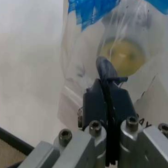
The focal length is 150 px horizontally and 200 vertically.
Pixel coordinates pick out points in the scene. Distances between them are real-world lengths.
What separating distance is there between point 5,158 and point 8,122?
0.13m

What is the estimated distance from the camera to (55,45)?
519mm

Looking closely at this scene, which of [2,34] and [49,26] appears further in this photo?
[2,34]

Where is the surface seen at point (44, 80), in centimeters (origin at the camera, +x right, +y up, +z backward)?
(-15.2, 1.1, -57.2)

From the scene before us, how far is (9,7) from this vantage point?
1.927ft

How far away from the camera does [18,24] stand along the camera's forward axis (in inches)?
22.92

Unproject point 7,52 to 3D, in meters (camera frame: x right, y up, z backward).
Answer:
(-0.327, 0.100, -0.640)

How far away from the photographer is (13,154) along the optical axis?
2.313ft

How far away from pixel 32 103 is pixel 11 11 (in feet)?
0.94

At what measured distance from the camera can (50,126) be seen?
23.70 inches

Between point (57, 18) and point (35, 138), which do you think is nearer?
point (57, 18)

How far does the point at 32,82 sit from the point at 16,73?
0.309 ft

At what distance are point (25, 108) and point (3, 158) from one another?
0.22 m

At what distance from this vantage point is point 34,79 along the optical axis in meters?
0.60

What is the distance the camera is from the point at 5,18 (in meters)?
0.61

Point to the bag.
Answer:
(143, 57)

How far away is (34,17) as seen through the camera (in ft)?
1.77
